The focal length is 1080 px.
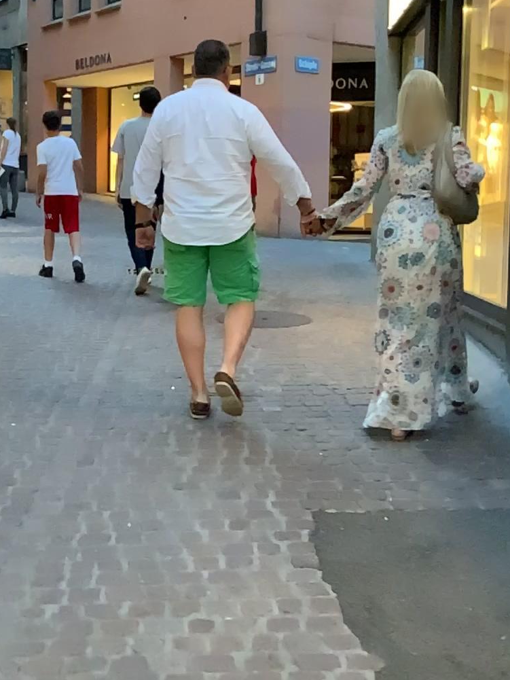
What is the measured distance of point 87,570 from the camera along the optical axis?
3.35 m

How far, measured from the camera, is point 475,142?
4.92 m

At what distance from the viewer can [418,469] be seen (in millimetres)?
4442

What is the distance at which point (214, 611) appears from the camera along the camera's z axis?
3.09 metres

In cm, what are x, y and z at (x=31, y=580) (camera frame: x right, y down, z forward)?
(-67, 72, 327)

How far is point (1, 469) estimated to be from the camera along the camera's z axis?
4322 mm

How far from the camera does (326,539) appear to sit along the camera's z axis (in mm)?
3650

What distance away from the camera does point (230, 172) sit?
494 centimetres

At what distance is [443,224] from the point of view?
4.85 meters

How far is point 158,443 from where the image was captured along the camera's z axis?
4.73m

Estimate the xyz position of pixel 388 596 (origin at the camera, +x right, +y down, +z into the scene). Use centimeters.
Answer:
(39, 74, 322)
